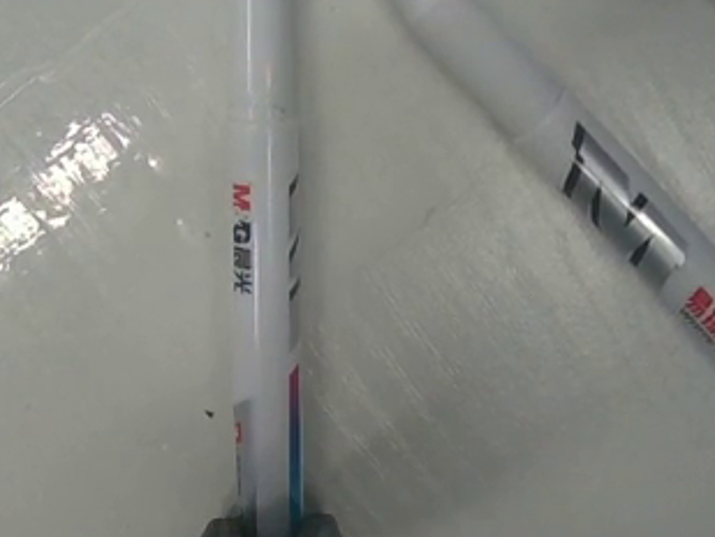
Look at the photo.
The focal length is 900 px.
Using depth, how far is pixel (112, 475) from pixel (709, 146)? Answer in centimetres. 10.2
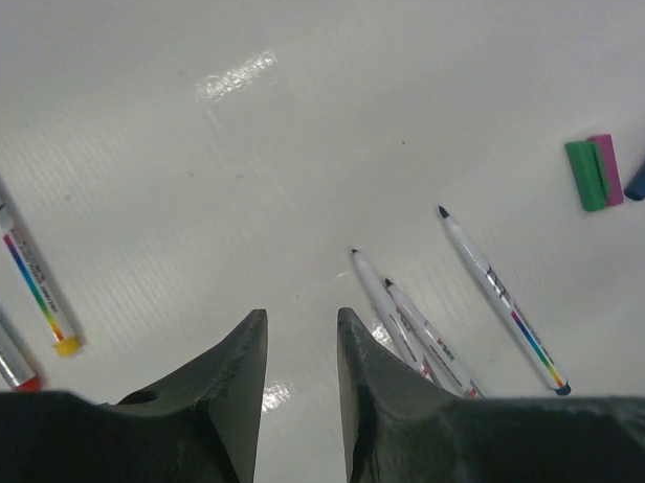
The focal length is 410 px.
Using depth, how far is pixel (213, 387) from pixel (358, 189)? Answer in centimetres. 15.4
